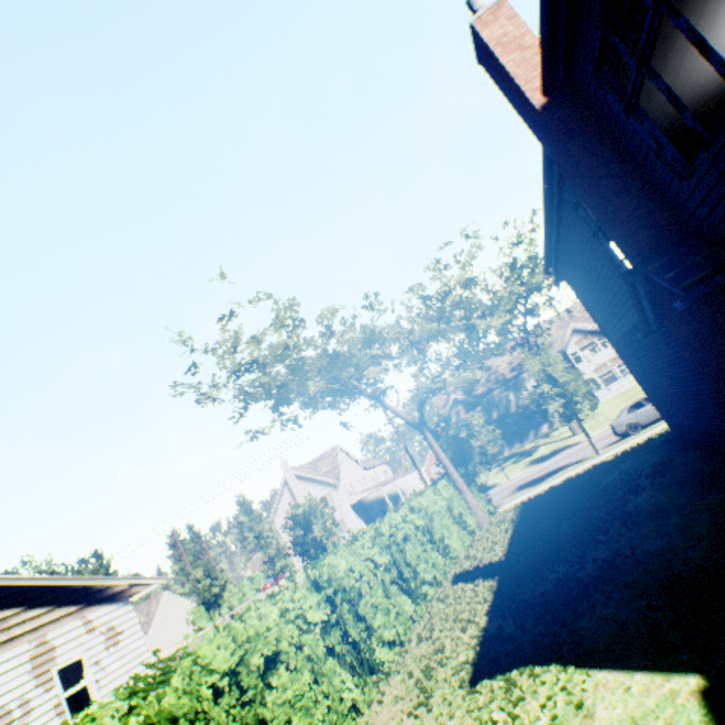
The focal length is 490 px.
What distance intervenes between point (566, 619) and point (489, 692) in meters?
1.72

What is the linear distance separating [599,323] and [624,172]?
394 inches

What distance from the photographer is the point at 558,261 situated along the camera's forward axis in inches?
640

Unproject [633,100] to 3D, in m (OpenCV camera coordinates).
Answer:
(3.42, -3.28, 6.29)

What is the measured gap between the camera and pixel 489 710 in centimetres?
582

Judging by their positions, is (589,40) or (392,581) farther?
(392,581)

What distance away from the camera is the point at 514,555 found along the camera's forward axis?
40.8ft

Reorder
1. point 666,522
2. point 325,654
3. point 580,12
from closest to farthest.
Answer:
point 580,12
point 325,654
point 666,522

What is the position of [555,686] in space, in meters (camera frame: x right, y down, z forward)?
(2.30, 3.86, 5.63)

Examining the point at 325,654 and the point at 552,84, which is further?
the point at 325,654

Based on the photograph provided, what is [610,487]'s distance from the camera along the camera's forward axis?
14216 mm

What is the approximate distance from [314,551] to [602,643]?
27.9 meters

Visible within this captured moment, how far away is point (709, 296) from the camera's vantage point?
20.2 ft

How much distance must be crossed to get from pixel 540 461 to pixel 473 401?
16.5 meters

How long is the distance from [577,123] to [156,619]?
84.1 meters

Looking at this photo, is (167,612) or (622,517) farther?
(167,612)

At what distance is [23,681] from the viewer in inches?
487

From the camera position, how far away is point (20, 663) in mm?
12549

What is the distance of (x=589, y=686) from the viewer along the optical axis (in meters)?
5.27

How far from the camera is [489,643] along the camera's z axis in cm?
778

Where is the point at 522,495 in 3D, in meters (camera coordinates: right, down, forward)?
(9.24, 7.72, 27.75)

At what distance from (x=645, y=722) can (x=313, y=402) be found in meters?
17.9

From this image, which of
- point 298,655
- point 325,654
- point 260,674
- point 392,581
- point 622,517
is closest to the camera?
point 260,674
